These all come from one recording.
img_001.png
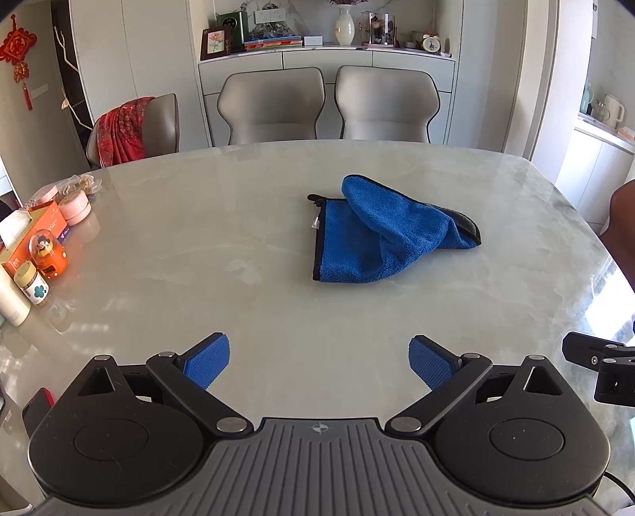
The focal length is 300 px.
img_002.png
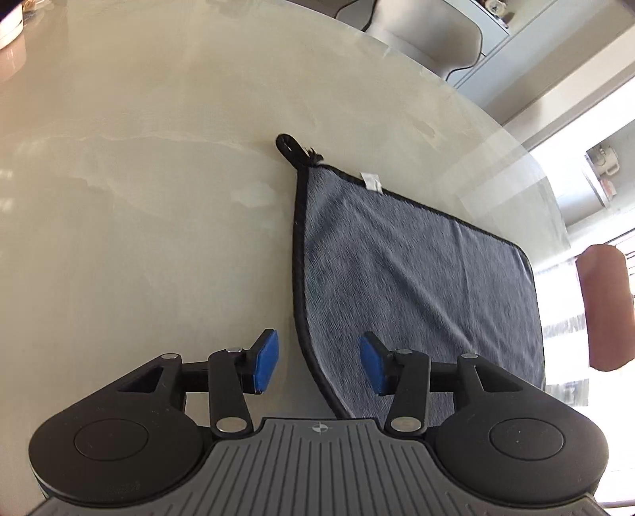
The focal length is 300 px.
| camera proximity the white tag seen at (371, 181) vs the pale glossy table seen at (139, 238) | the pale glossy table |
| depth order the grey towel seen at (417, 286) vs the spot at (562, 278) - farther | the spot at (562, 278) |
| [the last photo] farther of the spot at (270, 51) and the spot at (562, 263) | the spot at (562, 263) |
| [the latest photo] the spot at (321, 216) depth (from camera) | 7.2 inches |
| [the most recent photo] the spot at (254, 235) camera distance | 6.7 inches |
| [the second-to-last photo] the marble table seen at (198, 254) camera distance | 16.3 inches |
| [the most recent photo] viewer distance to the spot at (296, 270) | 6.7 inches |
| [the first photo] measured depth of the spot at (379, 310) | 13.2 inches |
